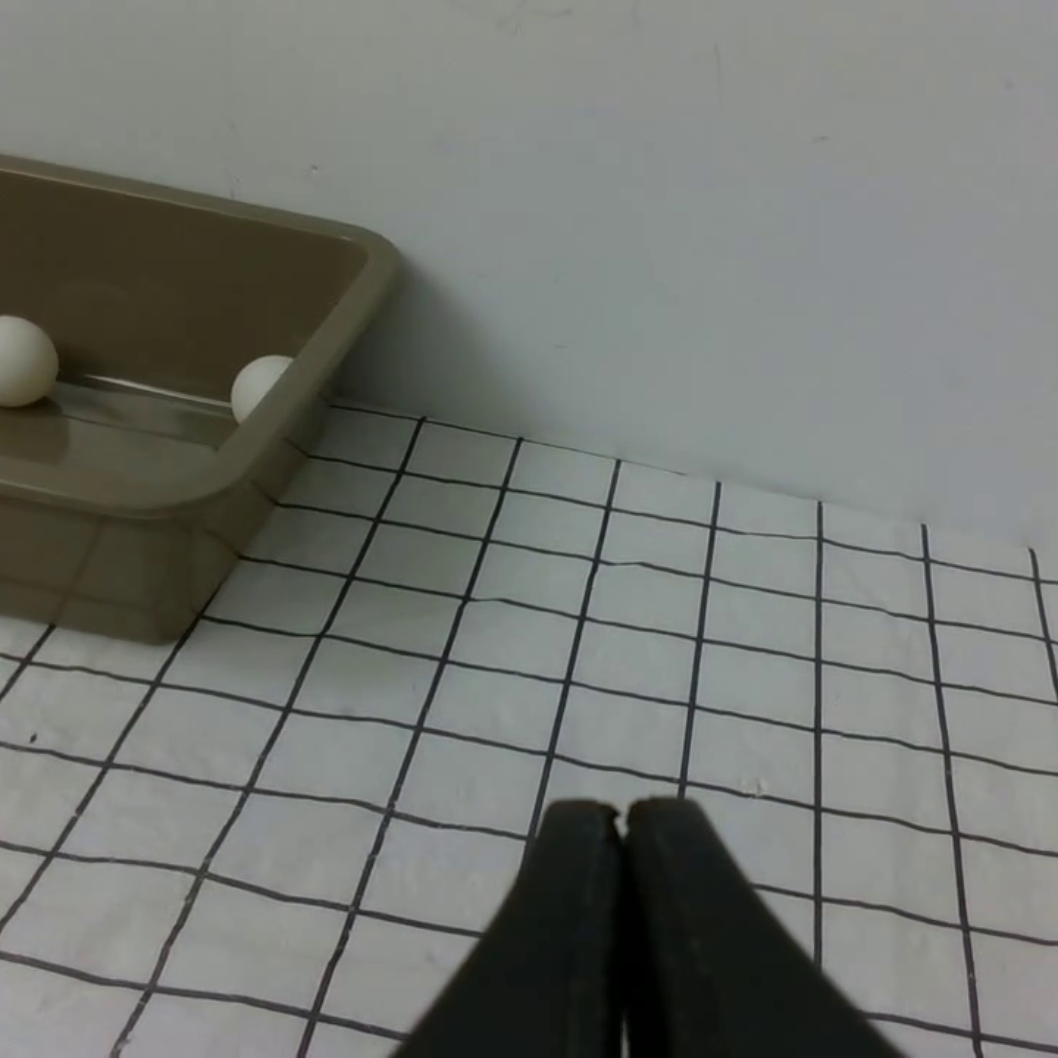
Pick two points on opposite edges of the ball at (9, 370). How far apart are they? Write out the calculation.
True span ≈ 3.9 cm
Edges: (9, 316), (9, 406)
Span in the image = 406 − 316 = 90 px
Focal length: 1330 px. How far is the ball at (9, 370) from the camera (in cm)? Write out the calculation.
Depth = focal length × true span ÷ span in the image = 1330 × 3.9 ÷ 90 = 57.6 cm
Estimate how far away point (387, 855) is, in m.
0.429
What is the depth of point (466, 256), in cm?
59.2
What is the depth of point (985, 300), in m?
0.554
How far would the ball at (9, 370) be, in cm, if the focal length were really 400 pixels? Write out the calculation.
Depth = focal length × true span ÷ span in the image = 400 × 3.9 ÷ 90 = 17.3 cm
